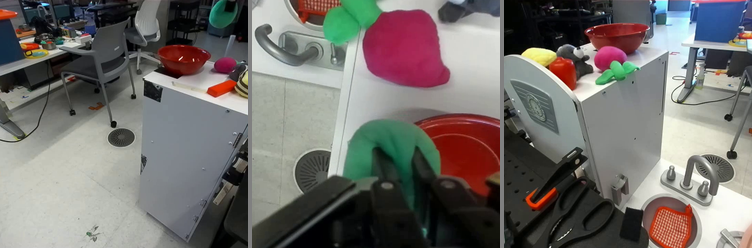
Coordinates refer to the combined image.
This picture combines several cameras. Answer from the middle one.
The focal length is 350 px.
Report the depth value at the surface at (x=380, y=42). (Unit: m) about 0.282 m
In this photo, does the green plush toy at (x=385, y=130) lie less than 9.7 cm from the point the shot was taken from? nope
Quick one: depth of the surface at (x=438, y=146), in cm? about 34.7 cm
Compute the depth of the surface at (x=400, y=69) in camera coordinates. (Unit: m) about 0.284 m
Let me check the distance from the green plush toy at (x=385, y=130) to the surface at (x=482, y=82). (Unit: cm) about 17.0 cm
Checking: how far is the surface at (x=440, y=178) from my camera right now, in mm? about 138 mm
